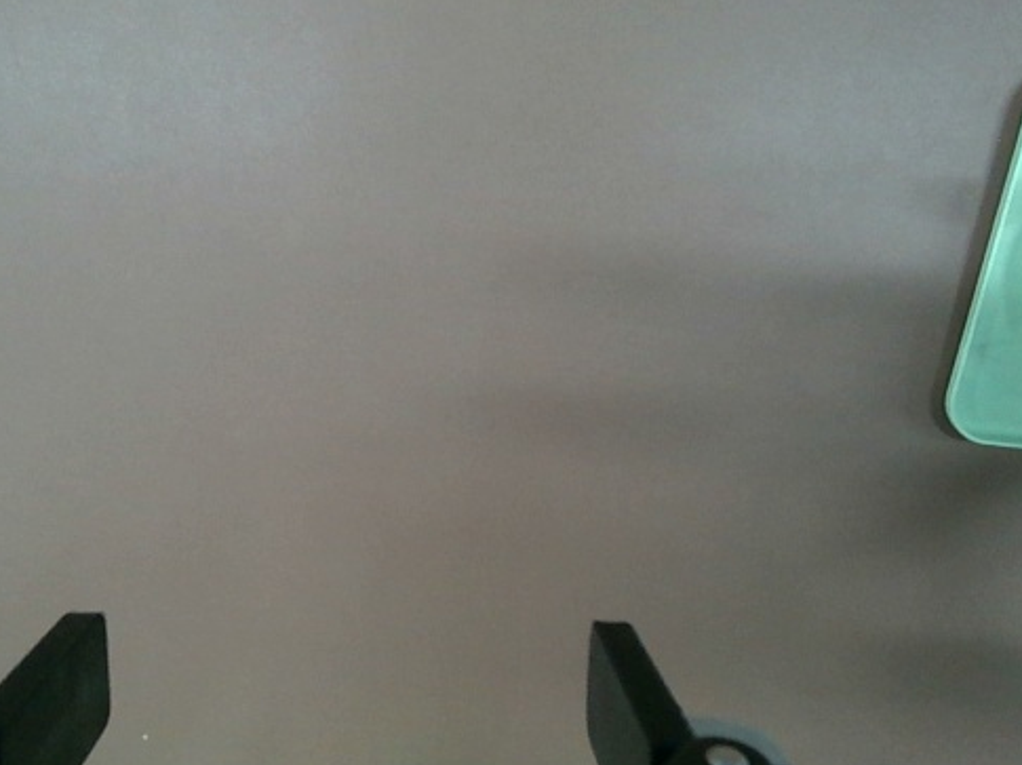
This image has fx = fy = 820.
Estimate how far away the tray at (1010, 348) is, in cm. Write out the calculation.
True size ~ 22.5 cm
Edges: (1004, 131), (1004, 447)
Apparent size = 447 - 131 = 316 px
Depth = focal length * true size / apparent size = 820 * 22.5 / 316 = 58.4 cm
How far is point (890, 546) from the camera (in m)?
0.62
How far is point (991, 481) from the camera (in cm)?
60.6
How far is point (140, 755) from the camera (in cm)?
66.8
